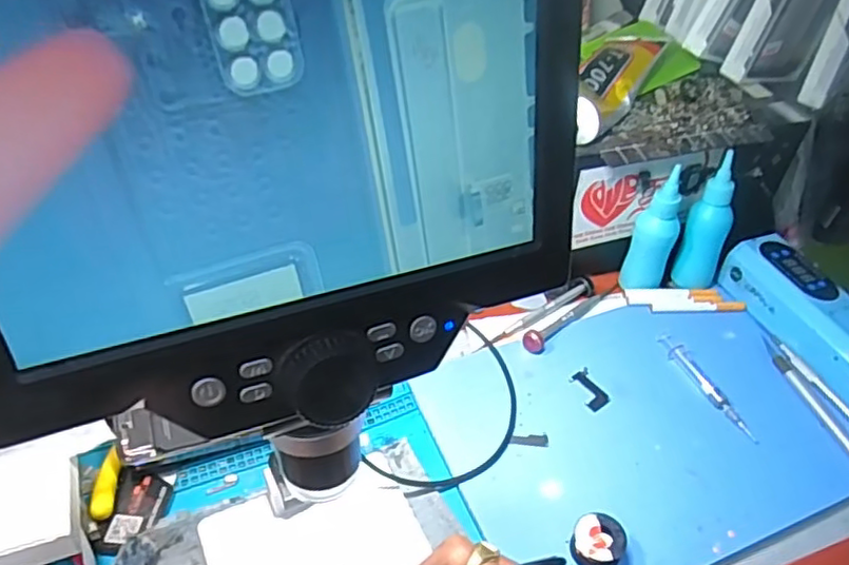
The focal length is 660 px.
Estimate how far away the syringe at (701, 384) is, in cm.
49.4
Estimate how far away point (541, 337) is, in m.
0.528
